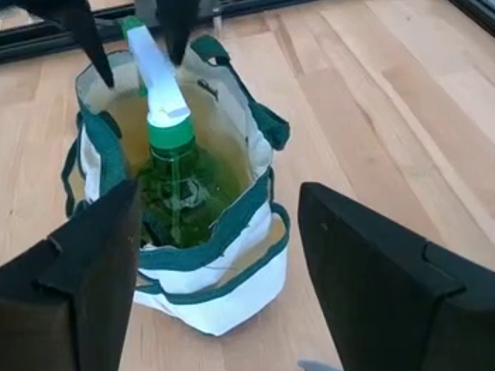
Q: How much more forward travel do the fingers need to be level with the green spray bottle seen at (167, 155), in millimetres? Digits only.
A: 182
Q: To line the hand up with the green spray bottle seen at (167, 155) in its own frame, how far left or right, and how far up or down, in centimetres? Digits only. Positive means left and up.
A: 2.1, -7.2
